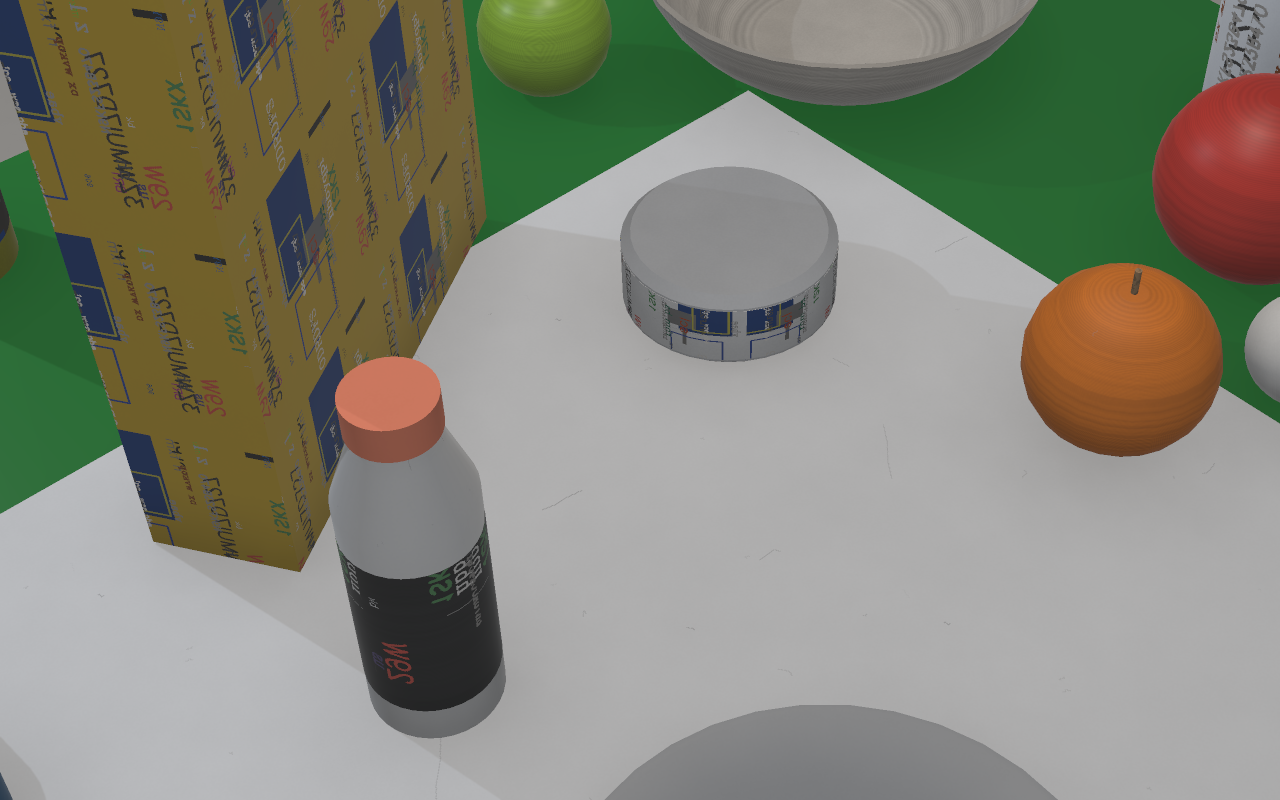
The bottle seen at (415,553) nearer to the lens than the spot at pixel (675,234)? -> Yes
Of the can seen at (729,264) and the spot at pixel (789,114), which has the smaller depth? Reply in plain English. -> The can seen at (729,264) is the nearer one.
From where this photo was taken, how far away is the spot at pixel (398,377)? Reply in plain English. -> The camera is 22 inches from the spot at pixel (398,377).
